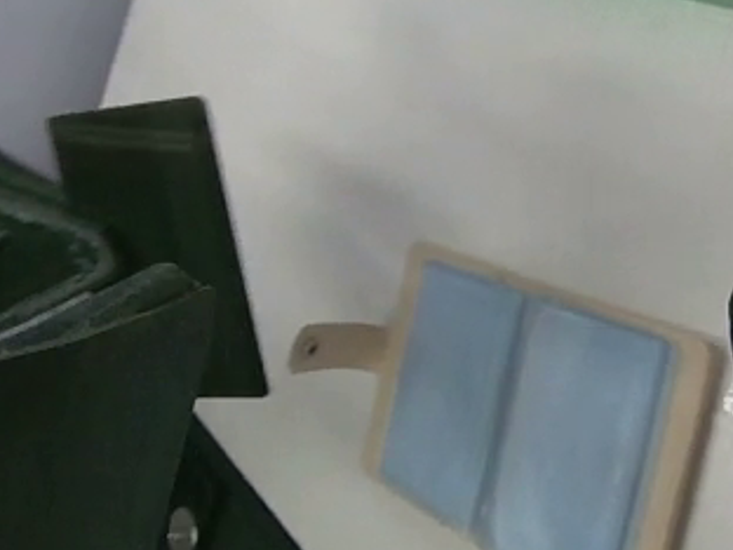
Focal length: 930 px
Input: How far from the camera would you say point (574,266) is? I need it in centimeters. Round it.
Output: 34 cm
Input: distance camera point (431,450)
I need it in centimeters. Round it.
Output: 39 cm
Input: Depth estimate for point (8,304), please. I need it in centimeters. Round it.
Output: 29 cm
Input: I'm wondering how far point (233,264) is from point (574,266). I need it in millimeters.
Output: 139 mm
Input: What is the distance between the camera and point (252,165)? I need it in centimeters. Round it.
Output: 53 cm
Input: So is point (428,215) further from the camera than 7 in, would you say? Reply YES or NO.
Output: YES
